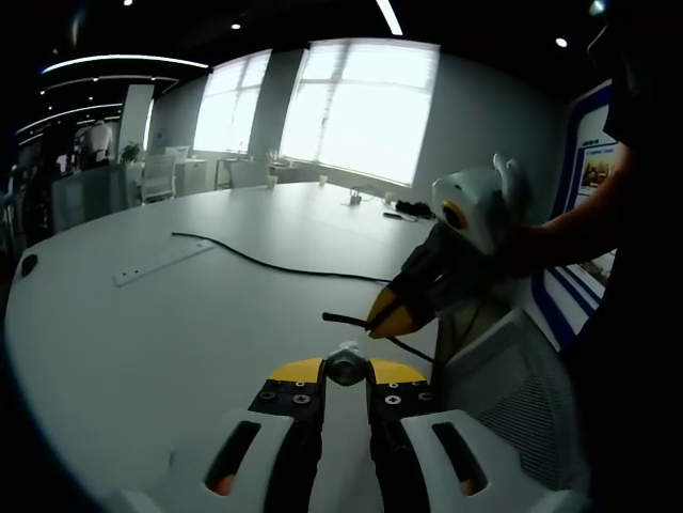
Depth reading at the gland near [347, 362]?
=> ~11.4 cm
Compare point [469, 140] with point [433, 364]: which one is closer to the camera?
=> Point [433, 364]
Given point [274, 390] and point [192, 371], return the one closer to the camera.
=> Point [274, 390]
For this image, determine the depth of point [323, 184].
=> ~198.4 cm
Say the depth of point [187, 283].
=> ~37.6 cm
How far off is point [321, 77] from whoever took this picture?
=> ~235.7 cm
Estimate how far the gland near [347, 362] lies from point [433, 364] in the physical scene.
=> ~29.3 cm
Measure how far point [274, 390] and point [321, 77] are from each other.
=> ~343.1 cm
